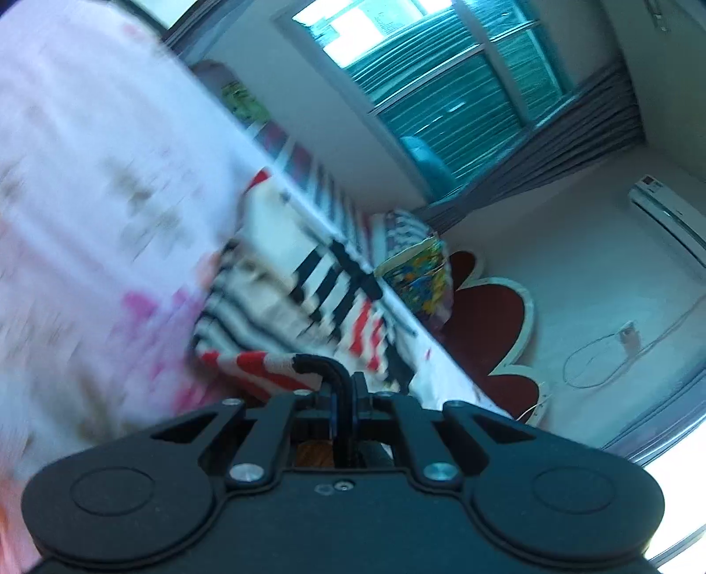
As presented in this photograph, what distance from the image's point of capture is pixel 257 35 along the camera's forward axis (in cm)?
123.7

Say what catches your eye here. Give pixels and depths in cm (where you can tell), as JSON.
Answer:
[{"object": "striped blanket", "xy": [327, 186]}, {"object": "red headboard", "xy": [490, 318], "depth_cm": 174.7}, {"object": "small cream knit garment", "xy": [265, 300], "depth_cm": 29.5}, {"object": "colourful pillow", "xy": [419, 274], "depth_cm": 162.6}]

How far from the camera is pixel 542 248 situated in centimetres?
183.9

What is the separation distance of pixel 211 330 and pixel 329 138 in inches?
68.95

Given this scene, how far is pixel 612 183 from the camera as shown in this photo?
163.9 cm

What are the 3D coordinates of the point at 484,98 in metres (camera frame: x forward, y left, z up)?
(1.675, -0.896, 1.289)

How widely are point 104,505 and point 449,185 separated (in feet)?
7.780

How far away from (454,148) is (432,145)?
15.7 cm

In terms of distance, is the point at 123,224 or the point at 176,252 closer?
the point at 123,224

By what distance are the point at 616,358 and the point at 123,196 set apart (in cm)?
177.2

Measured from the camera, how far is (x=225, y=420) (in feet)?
0.268

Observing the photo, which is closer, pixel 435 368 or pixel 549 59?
pixel 435 368

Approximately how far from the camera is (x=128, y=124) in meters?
0.232

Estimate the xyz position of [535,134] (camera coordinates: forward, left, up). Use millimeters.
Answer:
(1638, -1219, 1051)

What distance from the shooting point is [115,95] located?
22.5 cm

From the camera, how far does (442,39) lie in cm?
142.9

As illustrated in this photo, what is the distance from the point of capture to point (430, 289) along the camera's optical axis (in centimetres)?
163.0

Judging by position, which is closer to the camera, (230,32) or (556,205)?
(230,32)
